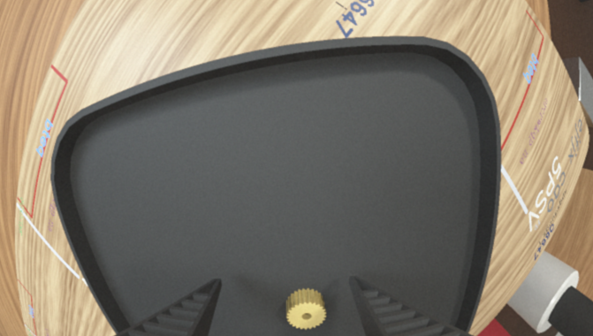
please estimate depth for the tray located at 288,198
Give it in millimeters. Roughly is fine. 115
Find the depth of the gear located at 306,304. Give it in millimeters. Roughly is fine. 113
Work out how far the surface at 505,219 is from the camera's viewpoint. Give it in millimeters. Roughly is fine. 129
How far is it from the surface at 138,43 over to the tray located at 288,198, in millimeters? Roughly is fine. 116
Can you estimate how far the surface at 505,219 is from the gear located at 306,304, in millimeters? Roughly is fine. 151
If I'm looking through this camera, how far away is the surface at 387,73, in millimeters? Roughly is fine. 107
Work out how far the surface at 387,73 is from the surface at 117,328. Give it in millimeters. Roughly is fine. 233
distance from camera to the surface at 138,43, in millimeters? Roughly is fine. 101
